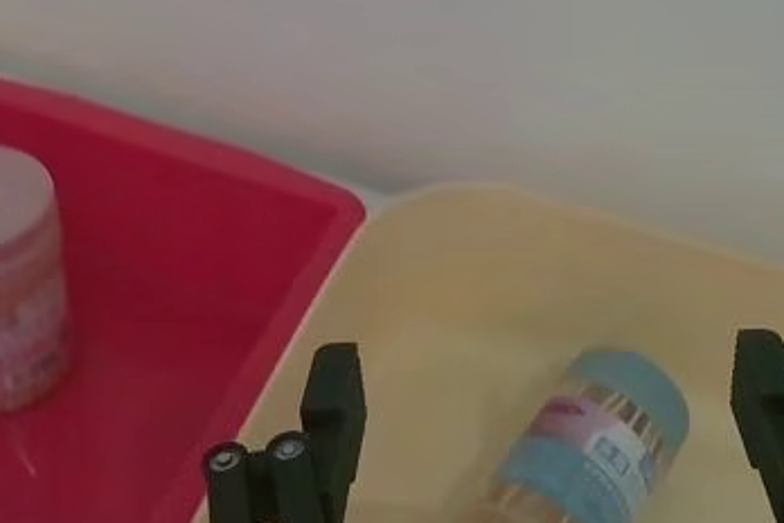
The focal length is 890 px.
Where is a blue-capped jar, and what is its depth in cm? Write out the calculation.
Location: (582, 445)
Endpoints: (522, 430), (642, 505)
Size in pixels = √((642 - 522)² + (505 - 430)²) = 142 px
Real size ≈ 4.7 cm
Depth = focal length × real size / size in pixels = 890 × 4.7 / 142 = 29.5 cm
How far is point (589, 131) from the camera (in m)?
0.407
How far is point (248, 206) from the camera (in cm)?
32.7
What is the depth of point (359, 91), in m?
0.420
